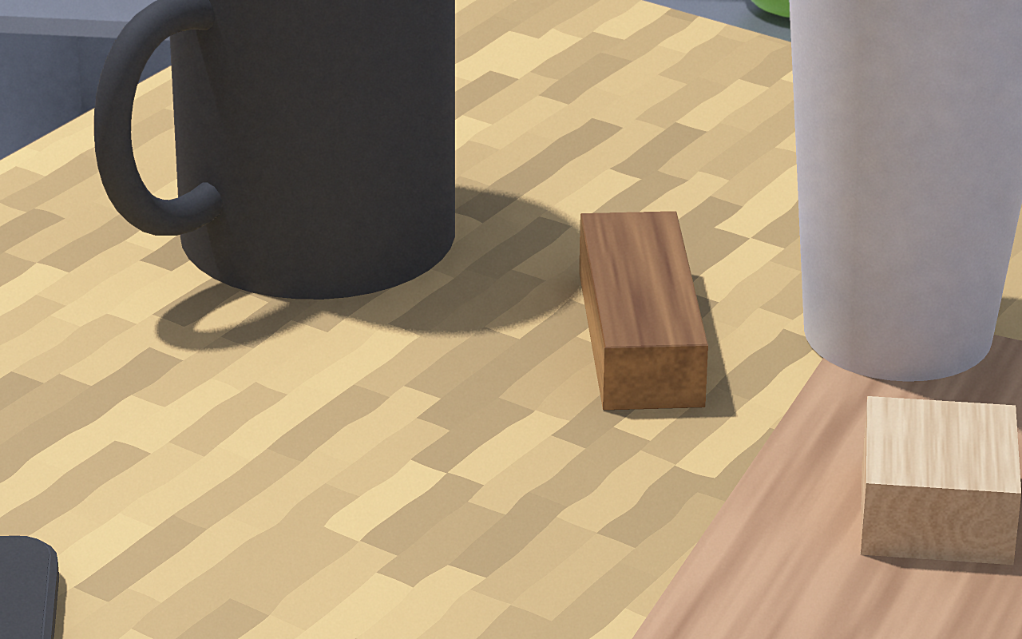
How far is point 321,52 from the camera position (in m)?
0.81

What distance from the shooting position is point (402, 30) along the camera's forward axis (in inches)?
32.23

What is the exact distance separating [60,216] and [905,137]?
0.843 feet

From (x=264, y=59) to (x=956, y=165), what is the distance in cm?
18.3

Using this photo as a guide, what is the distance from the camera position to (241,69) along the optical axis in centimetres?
81.8

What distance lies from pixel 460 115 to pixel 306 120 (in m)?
0.13

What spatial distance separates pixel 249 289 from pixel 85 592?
14.5 cm

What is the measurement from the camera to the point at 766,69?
3.204ft

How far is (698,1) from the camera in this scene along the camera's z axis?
5.556 feet

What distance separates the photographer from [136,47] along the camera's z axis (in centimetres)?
80.0

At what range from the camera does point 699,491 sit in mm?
768

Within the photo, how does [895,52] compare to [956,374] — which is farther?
[956,374]

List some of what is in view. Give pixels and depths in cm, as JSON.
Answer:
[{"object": "mug", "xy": [294, 140], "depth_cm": 82.4}]

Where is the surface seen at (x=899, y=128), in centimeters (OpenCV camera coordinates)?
(9.6, -4.7, 76.9)

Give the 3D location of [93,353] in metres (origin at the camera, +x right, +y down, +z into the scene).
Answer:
(-0.111, 0.009, 0.823)

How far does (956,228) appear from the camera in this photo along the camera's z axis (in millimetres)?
787

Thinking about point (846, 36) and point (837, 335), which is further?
point (837, 335)

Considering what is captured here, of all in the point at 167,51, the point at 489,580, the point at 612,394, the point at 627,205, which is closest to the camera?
the point at 489,580
